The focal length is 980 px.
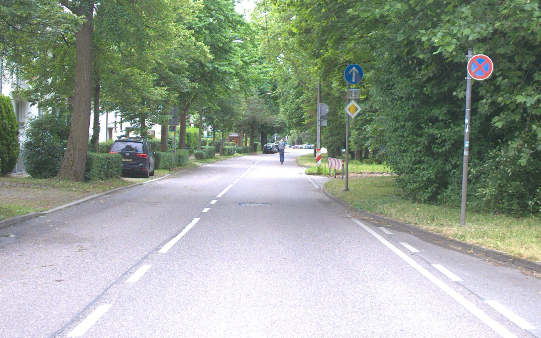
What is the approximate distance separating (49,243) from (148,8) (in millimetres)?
15592

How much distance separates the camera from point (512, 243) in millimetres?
14631

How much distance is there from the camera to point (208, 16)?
50.5m

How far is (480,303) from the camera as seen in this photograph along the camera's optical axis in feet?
31.9

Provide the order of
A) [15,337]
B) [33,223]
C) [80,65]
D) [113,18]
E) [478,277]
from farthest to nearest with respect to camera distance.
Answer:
[80,65] → [113,18] → [33,223] → [478,277] → [15,337]

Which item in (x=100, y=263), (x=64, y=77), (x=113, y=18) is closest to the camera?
(x=100, y=263)

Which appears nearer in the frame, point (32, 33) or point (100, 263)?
point (100, 263)

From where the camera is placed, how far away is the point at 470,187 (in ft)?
66.3

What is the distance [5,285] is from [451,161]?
39.1ft

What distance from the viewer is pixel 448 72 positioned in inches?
795

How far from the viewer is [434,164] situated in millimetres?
20790

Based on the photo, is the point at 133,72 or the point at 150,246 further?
the point at 133,72

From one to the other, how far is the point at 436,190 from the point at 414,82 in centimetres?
236

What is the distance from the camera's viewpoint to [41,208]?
22266mm

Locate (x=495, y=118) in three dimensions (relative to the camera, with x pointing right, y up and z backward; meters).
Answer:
(4.53, 1.02, -19.71)

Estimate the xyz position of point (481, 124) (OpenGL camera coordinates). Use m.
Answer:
(4.34, 0.90, -20.08)

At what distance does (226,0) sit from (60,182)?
25.3m

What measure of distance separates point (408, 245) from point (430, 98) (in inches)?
237

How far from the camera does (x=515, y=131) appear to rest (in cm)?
1955

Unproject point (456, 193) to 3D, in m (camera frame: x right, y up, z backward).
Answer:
(3.78, -0.51, -19.89)

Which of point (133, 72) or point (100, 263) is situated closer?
point (100, 263)

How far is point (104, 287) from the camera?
1063 centimetres

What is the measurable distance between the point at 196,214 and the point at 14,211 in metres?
4.07
